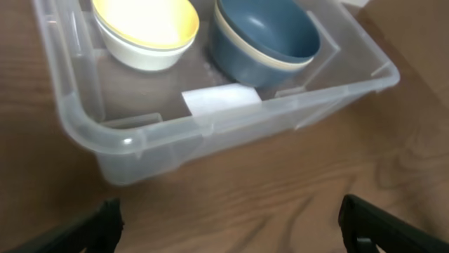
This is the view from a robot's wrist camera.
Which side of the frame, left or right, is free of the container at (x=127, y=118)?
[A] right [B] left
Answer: [A]
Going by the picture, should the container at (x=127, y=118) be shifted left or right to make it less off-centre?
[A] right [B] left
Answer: [A]
